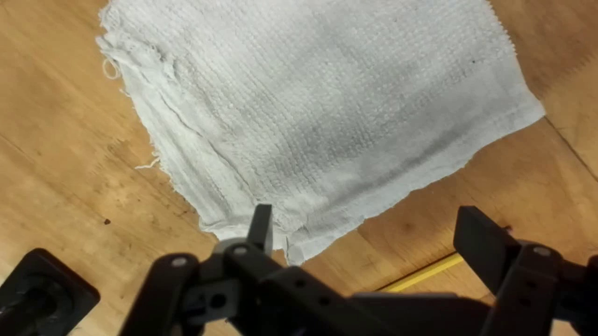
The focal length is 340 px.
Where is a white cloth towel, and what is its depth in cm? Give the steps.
Pixel: (318, 103)
Opposite edges: (148, 131), (512, 131)
Span in the image = 512 - 148 = 364 px
Actual span: about 26.9 cm
Depth = focal length * actual span / span in the image = 340 * 26.9 / 364 = 25.1 cm
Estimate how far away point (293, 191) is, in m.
0.277
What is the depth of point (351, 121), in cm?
25.4
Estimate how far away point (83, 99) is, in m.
0.268
